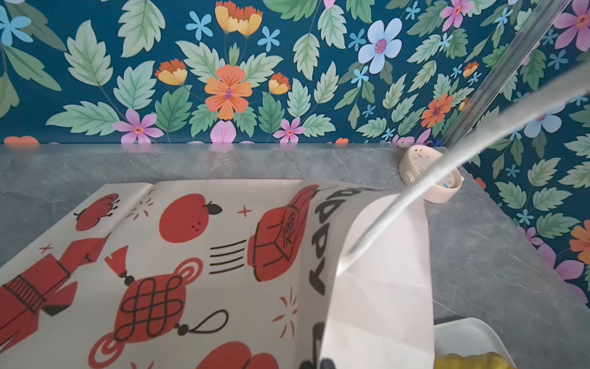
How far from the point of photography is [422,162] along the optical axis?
60.4cm

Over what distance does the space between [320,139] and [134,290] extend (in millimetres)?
471

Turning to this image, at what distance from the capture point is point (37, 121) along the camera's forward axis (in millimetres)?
413

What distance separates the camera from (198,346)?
0.15m

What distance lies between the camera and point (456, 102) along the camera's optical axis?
71.0cm

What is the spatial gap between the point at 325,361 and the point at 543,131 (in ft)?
2.49

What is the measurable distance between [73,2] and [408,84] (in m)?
0.53

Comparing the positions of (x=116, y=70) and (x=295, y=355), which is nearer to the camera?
(x=295, y=355)

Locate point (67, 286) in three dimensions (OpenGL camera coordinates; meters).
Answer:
(-0.159, -0.069, -0.225)

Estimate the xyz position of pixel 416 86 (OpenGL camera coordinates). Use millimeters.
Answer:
(254, 189, -625)

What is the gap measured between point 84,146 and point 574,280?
0.90 metres

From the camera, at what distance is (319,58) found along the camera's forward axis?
502mm

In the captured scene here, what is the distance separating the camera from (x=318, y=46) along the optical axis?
19.18 inches

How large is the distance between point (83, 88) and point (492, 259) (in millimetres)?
672

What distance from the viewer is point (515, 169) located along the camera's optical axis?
0.67 meters

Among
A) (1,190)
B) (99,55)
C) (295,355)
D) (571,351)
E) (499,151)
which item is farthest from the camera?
(499,151)

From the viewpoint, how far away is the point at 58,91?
1.317 ft

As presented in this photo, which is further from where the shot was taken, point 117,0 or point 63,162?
point 63,162

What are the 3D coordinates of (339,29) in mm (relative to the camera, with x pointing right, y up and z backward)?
(71, 223, -482)

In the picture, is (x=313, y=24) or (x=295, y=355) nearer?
(x=295, y=355)

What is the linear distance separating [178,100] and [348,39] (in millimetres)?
278

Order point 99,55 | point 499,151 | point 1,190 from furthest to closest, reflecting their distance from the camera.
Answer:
point 499,151
point 99,55
point 1,190

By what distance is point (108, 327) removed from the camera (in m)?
0.19
